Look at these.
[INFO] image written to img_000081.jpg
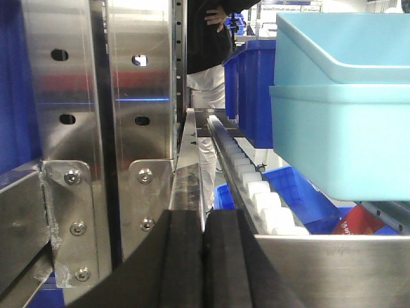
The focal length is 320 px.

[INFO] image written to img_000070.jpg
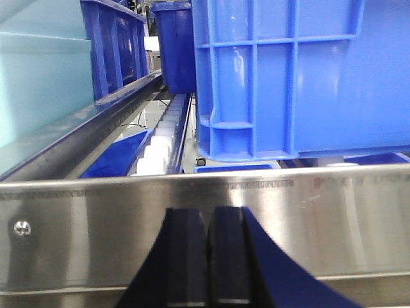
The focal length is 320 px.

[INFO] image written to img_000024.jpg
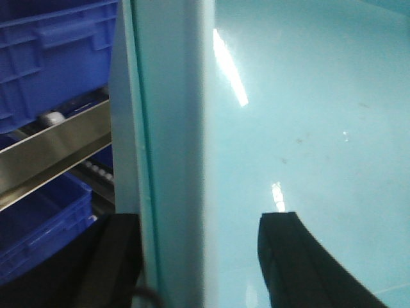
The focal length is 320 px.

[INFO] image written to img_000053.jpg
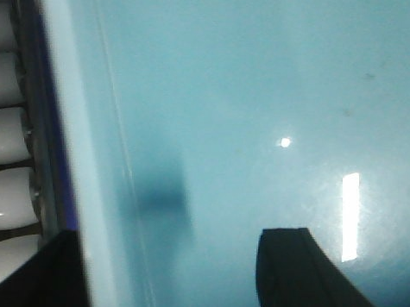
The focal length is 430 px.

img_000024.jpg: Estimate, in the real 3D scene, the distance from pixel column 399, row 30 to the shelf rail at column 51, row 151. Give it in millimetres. 482 mm.
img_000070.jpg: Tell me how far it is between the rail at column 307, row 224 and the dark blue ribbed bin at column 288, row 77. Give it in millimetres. 99 mm.
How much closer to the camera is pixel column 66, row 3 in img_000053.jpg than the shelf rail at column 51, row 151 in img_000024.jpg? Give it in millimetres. 389 mm.
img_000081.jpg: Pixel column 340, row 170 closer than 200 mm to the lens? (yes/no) No.
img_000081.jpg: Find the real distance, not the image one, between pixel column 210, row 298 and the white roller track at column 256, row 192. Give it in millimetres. 238 mm.
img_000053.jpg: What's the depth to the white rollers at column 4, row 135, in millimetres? 242 mm.
